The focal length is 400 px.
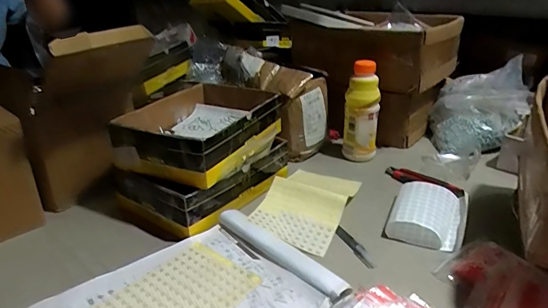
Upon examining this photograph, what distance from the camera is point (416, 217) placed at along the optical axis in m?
0.559

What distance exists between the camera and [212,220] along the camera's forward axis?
0.595m

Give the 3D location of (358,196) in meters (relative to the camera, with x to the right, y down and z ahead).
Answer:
(0.144, 0.074, 0.686)

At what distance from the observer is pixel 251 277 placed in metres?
0.498

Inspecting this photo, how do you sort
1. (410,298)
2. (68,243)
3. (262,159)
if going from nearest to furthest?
(410,298) → (68,243) → (262,159)

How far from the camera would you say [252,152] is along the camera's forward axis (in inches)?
24.16

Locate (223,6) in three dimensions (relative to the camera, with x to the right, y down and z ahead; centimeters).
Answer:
(-13.3, -39.2, 106.1)

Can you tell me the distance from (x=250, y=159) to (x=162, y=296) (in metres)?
0.242

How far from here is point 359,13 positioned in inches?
38.88

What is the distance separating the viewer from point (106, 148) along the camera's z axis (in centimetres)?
67.0

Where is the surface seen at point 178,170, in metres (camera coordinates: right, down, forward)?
(-0.133, 0.023, 0.553)

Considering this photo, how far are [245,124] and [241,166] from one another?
2.59 inches

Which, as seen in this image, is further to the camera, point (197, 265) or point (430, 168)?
point (430, 168)

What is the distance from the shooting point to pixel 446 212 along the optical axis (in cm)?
58.5

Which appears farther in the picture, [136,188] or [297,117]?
[297,117]

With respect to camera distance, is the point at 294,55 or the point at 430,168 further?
the point at 294,55

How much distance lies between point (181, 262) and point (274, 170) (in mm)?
241

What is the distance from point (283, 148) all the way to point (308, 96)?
0.408 ft

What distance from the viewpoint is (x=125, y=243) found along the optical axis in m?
0.573

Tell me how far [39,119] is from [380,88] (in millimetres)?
586

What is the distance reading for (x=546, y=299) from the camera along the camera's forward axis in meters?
0.427

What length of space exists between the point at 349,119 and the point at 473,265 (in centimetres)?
35.6

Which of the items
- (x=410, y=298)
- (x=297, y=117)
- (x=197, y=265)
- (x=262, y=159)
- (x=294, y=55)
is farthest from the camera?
(x=294, y=55)
